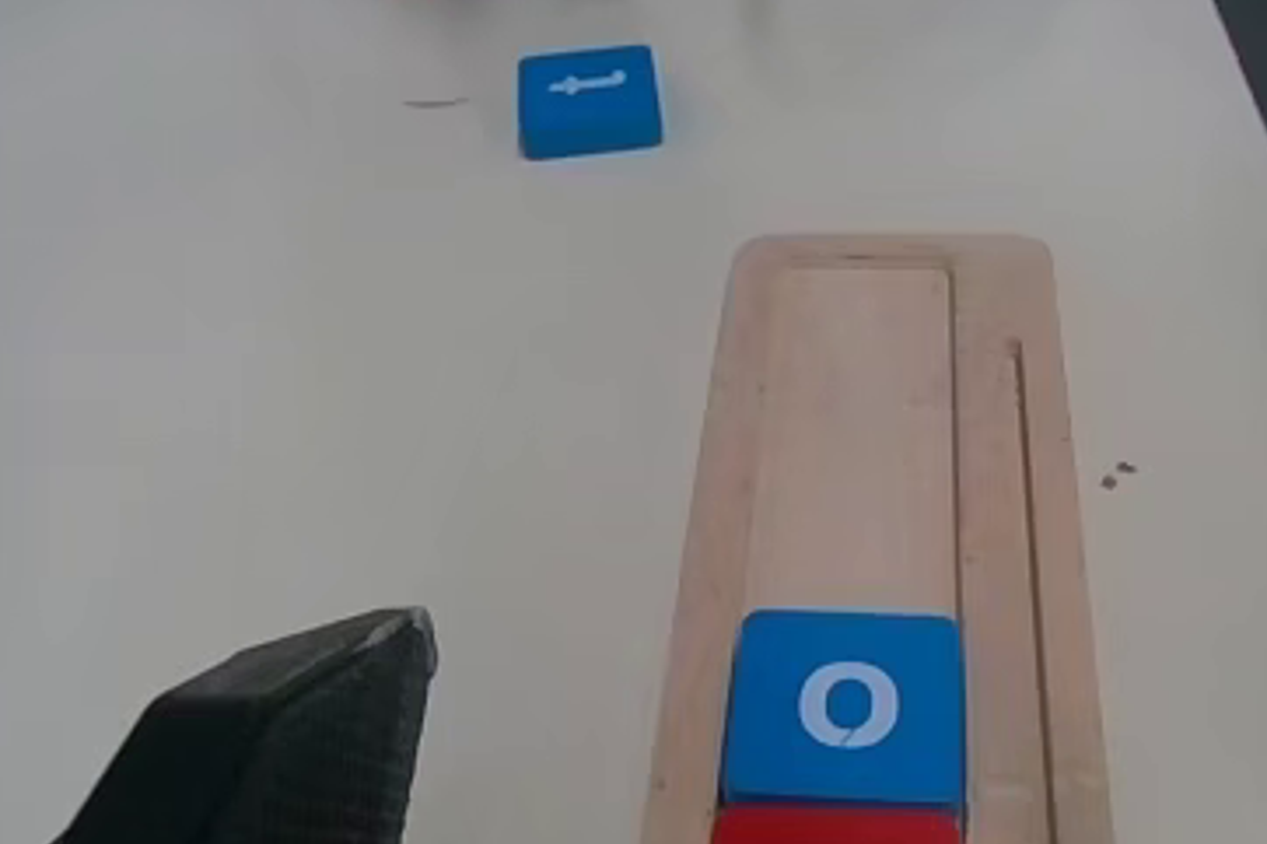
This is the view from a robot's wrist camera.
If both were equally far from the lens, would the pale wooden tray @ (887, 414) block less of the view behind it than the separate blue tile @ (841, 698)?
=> No
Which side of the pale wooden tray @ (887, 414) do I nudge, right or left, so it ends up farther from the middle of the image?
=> Left
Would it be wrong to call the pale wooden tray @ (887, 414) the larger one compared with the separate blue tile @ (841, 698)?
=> No
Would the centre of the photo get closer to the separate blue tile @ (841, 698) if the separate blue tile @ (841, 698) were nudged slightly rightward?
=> No
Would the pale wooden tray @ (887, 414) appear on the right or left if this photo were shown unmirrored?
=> Right
